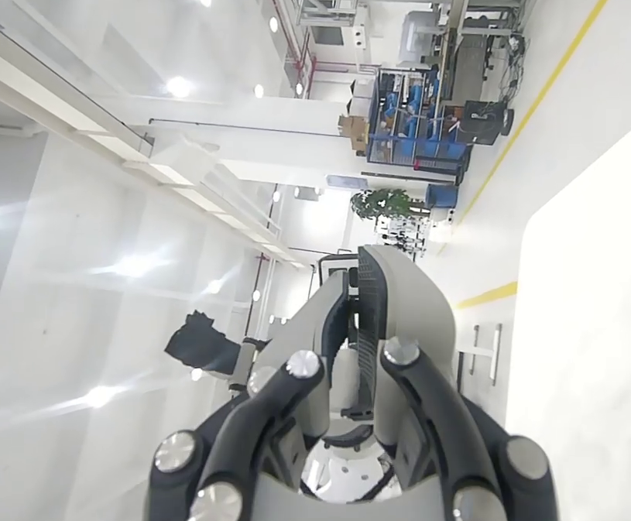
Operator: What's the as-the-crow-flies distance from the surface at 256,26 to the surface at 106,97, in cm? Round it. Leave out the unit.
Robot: 336
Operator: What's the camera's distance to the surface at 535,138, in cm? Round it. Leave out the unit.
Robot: 249
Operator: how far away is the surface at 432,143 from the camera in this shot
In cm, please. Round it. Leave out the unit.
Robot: 493
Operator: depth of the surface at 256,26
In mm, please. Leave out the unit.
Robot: 6952
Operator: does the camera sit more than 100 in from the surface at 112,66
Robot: Yes.
